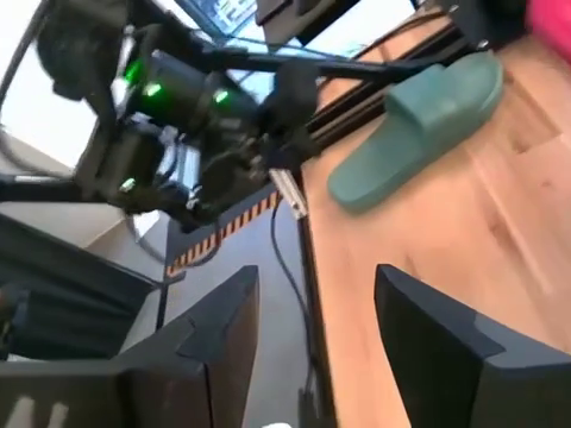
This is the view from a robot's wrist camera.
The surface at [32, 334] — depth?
78.3 in
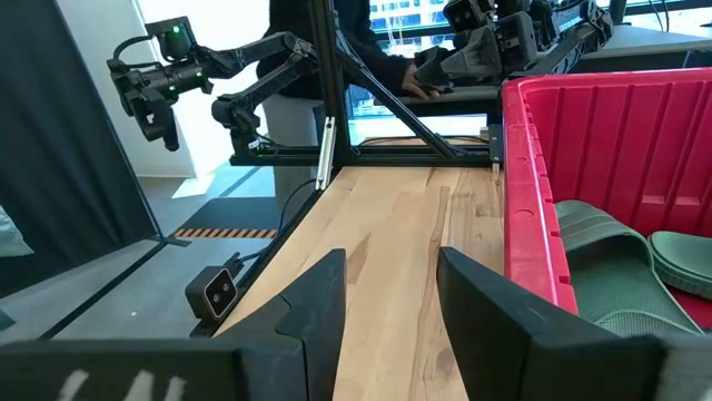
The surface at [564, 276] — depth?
5.8 in
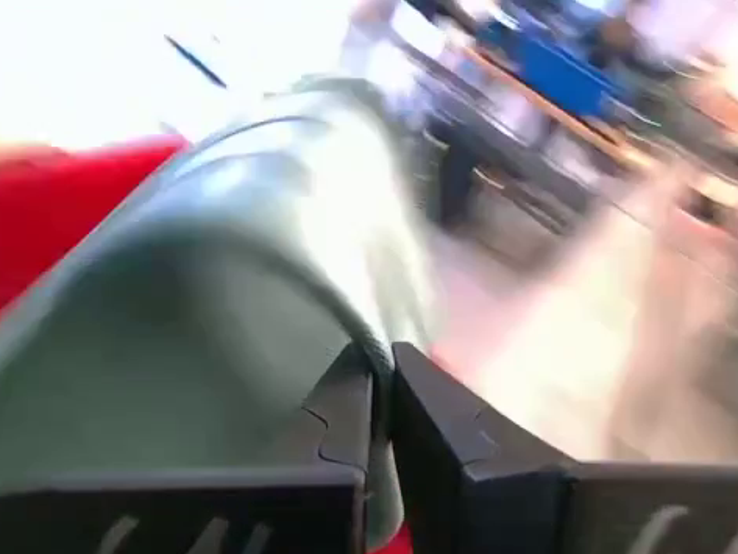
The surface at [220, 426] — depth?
5.3 in
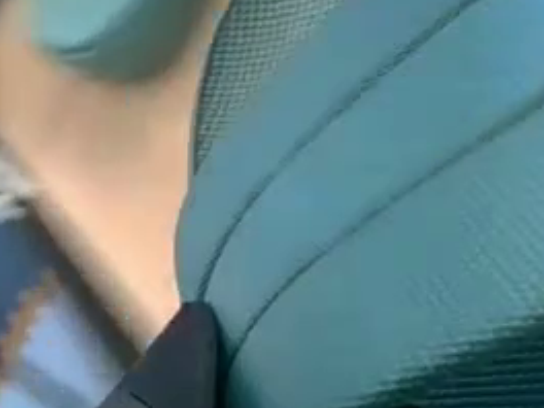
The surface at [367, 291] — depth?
3.0 in
